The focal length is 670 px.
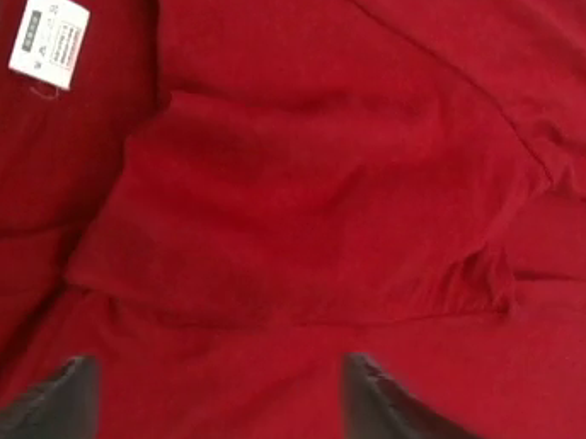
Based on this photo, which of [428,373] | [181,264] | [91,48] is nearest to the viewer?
[91,48]

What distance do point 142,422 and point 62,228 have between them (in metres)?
0.083

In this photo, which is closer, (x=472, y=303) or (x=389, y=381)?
(x=389, y=381)

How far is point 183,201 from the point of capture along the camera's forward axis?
0.783 feet

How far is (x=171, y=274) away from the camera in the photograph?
0.789ft

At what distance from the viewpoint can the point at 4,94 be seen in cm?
20.4

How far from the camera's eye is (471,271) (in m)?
0.330

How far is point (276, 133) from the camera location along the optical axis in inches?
10.15

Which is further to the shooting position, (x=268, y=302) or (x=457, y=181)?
(x=457, y=181)

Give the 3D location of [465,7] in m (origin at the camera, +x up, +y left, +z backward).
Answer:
(0.092, -0.075, -0.296)

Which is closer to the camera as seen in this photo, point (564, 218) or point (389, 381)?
point (389, 381)

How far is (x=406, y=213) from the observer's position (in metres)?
0.299

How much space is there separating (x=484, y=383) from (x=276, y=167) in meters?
0.179

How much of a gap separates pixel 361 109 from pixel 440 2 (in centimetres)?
5.8

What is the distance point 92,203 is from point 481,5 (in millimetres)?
191

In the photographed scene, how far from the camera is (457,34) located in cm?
29.7

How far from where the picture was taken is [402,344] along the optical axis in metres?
0.317

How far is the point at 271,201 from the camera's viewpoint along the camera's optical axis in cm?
26.0

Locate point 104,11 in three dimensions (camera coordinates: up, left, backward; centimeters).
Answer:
(6.8, 6.1, -21.5)

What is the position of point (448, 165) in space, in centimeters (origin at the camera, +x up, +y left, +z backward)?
(2.4, -7.1, -30.9)

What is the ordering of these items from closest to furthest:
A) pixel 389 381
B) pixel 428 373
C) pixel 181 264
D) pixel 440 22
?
pixel 389 381
pixel 181 264
pixel 440 22
pixel 428 373

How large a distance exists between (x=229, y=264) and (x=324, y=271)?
4.6 cm

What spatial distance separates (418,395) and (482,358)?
0.146 ft
